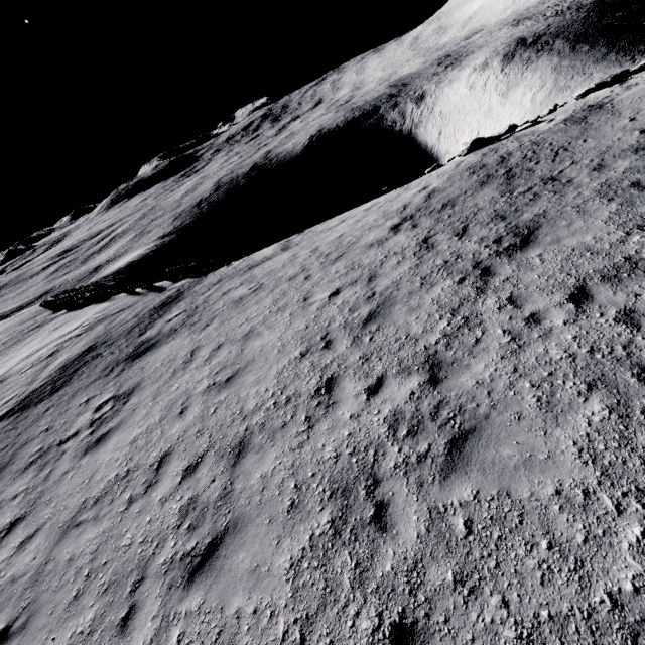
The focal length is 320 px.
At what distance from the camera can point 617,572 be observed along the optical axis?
3.20m

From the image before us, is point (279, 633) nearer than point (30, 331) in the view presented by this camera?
Yes

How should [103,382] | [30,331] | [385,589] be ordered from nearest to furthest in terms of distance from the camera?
1. [385,589]
2. [103,382]
3. [30,331]

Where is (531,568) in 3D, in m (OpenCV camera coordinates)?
(2.25, 2.65, 3.47)

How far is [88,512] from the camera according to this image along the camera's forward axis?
6.90 metres

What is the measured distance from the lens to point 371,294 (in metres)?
8.86

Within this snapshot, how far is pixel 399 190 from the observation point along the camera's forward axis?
1585 cm

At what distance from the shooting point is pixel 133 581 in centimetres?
526

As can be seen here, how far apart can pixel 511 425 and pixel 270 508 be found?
3.94 meters

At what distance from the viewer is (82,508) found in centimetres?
707

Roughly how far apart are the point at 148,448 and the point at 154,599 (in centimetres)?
345

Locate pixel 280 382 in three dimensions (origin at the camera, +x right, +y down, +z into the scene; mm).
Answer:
(-983, 1410, 7582)

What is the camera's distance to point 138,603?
4945 millimetres

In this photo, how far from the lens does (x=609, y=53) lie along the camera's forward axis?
50.8m

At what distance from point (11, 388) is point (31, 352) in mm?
4819

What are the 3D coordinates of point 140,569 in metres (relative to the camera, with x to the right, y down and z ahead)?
(-3.02, 4.11, 5.36)

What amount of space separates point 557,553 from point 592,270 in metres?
5.26

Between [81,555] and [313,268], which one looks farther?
[313,268]

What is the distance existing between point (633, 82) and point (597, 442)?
1798 centimetres

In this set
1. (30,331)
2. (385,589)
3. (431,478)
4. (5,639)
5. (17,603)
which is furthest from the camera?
(30,331)

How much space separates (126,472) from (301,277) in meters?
7.58

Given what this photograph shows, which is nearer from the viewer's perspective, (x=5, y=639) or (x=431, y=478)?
(x=431, y=478)

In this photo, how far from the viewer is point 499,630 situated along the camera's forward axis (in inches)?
127
